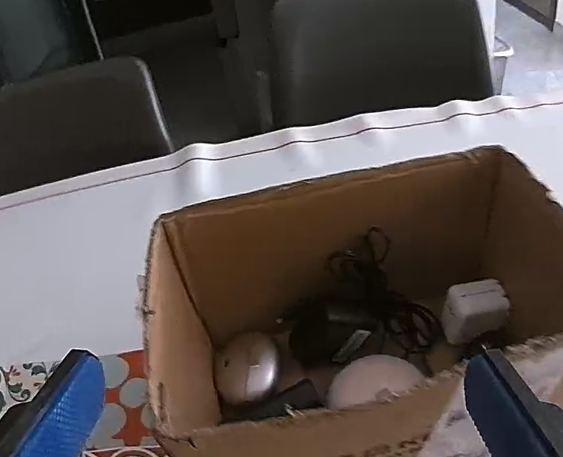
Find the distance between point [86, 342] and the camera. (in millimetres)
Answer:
Somewhere near 413 millimetres.
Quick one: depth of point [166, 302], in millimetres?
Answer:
Close to 264 millimetres.
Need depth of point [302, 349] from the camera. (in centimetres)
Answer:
Estimated at 33.2 centimetres.
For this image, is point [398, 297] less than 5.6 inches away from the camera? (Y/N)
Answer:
N
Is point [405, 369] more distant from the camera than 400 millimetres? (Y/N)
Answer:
N
